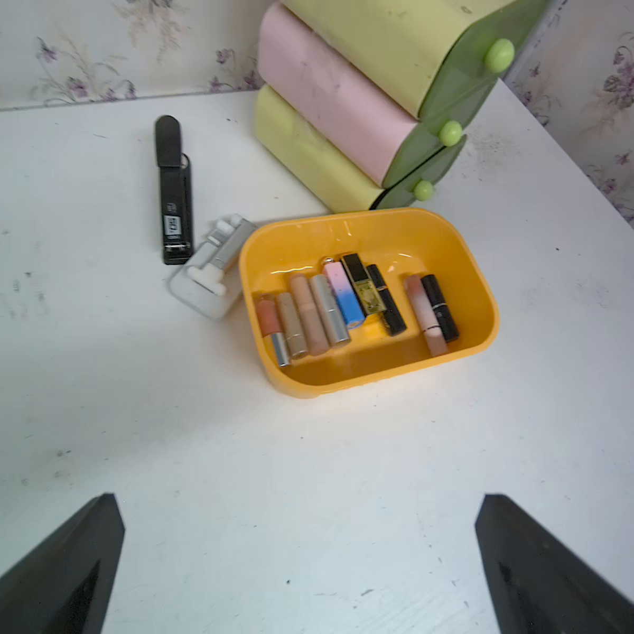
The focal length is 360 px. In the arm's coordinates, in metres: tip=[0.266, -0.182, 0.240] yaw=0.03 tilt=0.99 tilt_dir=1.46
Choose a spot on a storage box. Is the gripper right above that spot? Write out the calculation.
Storage box: pixel (364, 379)
Spot straight below the gripper: (253, 521)
Offset right in the picture ≈ 0.078 m
Offset up in the picture ≈ 0.095 m
Picture right, in the arm's axes = (cos(yaw), sin(yaw)) = (cos(0.03), sin(0.03)) = (1.000, 0.030)
Picture up, in the arm's axes = (-sin(yaw), cos(yaw)) = (-0.030, 1.000)
Move = offset right * picture right + offset up * picture up = 0.078 * (1.000, 0.030) + 0.095 * (-0.030, 1.000) = (0.075, 0.097) m
New position = tip + move = (0.266, -0.182) + (0.075, 0.097) = (0.341, -0.085) m
Distance to move = sqrt(0.075^2 + 0.097^2) = 0.123 m
Lined up (within 0.02 m)? 0.123 >= 0.02, so no
